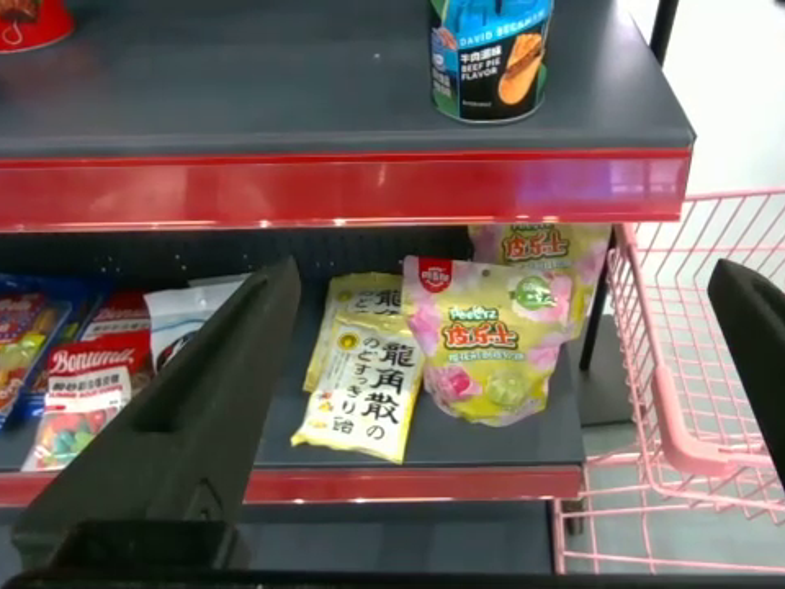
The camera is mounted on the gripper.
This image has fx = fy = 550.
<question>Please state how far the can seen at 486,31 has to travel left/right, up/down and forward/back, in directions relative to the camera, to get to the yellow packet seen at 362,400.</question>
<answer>Left 12.7 centimetres / down 25.5 centimetres / forward 37.6 centimetres.</answer>
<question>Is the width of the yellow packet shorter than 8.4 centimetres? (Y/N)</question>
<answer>N.</answer>
